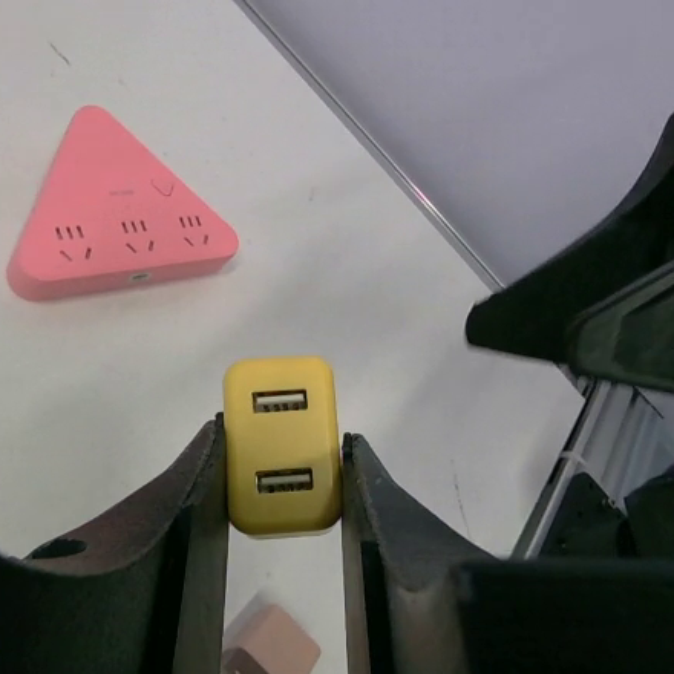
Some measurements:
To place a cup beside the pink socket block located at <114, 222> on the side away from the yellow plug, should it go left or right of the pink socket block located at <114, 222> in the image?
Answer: left
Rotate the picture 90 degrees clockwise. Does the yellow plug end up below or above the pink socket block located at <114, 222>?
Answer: below
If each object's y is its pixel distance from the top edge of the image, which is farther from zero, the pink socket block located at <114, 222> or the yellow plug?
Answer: the yellow plug
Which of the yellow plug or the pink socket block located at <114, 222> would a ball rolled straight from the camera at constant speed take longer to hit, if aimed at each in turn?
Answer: the pink socket block
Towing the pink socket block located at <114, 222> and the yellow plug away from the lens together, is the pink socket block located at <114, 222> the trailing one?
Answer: no
